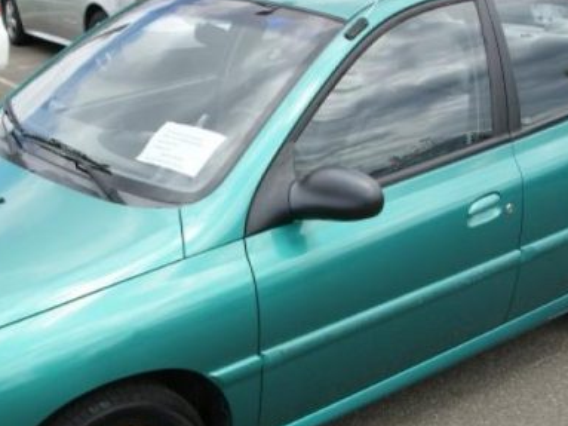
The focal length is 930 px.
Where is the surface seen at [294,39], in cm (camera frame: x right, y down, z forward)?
(3, -56, 308)

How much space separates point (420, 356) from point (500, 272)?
1.38 ft

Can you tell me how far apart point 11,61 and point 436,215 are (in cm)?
800

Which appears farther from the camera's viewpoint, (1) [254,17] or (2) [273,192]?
(1) [254,17]

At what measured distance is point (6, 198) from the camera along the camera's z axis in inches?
111

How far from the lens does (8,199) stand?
2818 millimetres

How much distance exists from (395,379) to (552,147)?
103 centimetres

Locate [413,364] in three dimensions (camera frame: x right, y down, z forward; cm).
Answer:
(44, 52, 321)

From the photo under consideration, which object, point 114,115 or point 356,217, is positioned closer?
point 356,217

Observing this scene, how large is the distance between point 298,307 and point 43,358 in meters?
0.79

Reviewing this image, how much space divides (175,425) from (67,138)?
111 centimetres

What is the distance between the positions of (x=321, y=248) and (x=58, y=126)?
1.09m

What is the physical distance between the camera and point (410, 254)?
2998 mm

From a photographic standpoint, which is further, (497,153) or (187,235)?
(497,153)

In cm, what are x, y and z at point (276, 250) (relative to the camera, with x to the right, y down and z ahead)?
(-2, 11, 270)

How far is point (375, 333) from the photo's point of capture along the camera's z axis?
2988 millimetres

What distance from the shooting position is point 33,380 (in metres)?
2.25

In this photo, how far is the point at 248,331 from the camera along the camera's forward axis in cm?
263

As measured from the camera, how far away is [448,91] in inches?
128

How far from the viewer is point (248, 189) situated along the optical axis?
270 centimetres

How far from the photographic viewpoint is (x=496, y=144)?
3.32 metres
